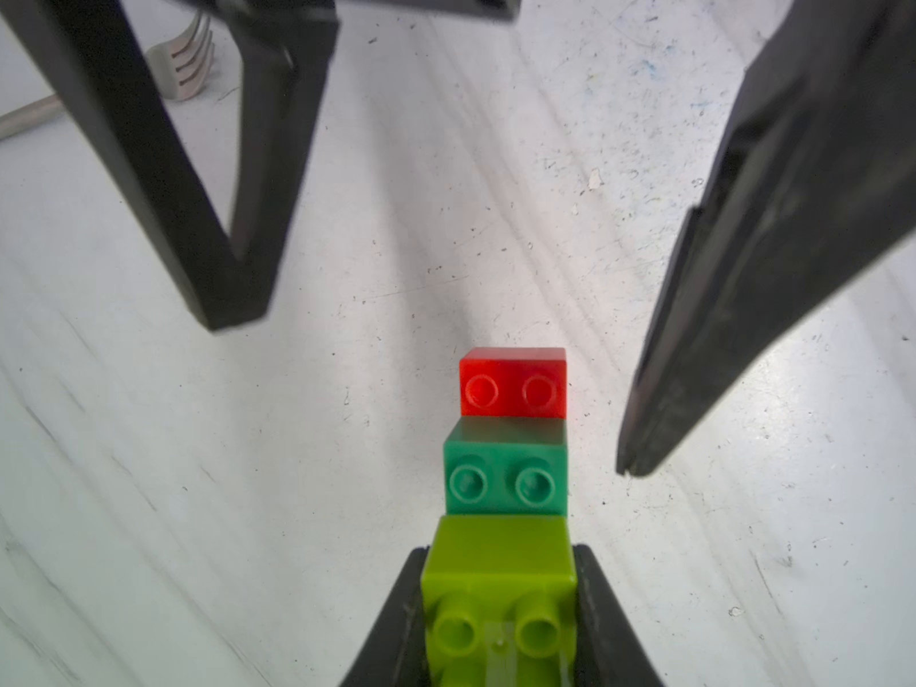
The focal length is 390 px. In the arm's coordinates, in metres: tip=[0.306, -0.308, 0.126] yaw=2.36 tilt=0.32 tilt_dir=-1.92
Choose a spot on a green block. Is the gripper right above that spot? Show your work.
Green block: at (505, 481)
Spot straight below the gripper: (501, 563)
Gap right in the image ≈ 0.002 m
Gap up in the image ≈ 0.024 m
Image right, in the arm's axes = (cos(yaw), sin(yaw)) = (cos(2.36), sin(2.36)) = (-0.710, 0.704)
Image up, in the arm's axes = (-sin(yaw), cos(yaw)) = (-0.704, -0.710)
Move = gap right × image right + gap up × image up = 0.002 × (-0.710, 0.704) + 0.024 × (-0.704, -0.710) = (-0.018, -0.016) m
Goal = tip + move = (0.306, -0.308) + (-0.018, -0.016) = (0.288, -0.324) m
Distance to move = √((-0.018)² + (-0.016)²) = 0.024 m
Lined up (within 0.02 m)? 0.024 ≥ 0.02, so no
